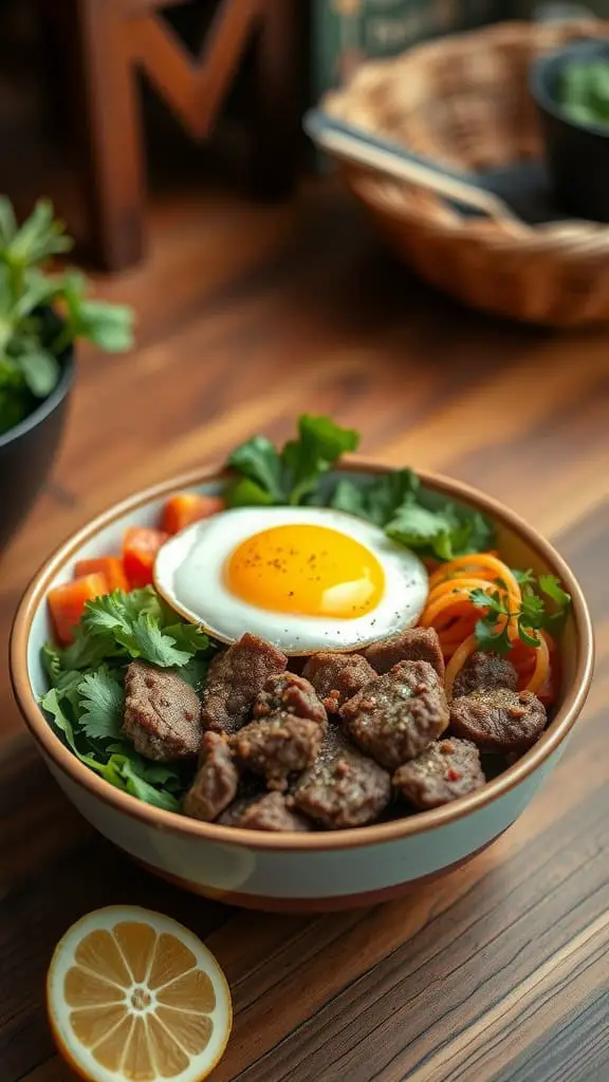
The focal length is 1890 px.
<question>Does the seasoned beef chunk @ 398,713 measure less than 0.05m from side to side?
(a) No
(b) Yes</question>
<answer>b</answer>
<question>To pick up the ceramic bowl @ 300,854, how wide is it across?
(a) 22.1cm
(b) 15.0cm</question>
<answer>b</answer>
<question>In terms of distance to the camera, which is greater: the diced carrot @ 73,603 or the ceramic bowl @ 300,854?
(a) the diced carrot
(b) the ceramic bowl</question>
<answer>a</answer>
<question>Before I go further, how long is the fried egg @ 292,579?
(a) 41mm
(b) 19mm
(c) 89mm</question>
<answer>c</answer>
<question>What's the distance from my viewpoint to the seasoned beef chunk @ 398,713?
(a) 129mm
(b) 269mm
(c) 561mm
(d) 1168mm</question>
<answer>c</answer>
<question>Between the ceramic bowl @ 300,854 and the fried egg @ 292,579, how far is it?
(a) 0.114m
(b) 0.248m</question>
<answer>a</answer>
